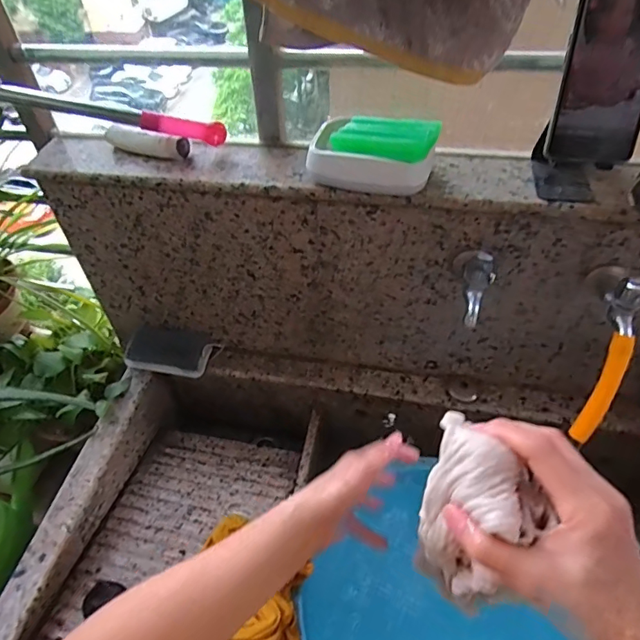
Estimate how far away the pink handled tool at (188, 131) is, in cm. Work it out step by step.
Edge pixels: (140, 115), (227, 136)
Actual size parallel to the image plane ~ 10.8 cm
Size in pixels = sqrt((227 - 140)**2 + (136 - 115)**2) = 89 px
Focal length ~ 480 px
Depth = focal length * actual size / size in pixels = 480 * 10.8 / 89 = 58.2 cm
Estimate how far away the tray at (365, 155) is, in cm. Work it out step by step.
Edge pixels: (307, 152), (433, 160)
Actual size parallel to the image plane ~ 14.1 cm
Size in pixels = sqrt((433 - 307)**2 + (160 - 152)**2) = 126 px
Depth = focal length * actual size / size in pixels = 480 * 14.1 / 126 = 53.7 cm
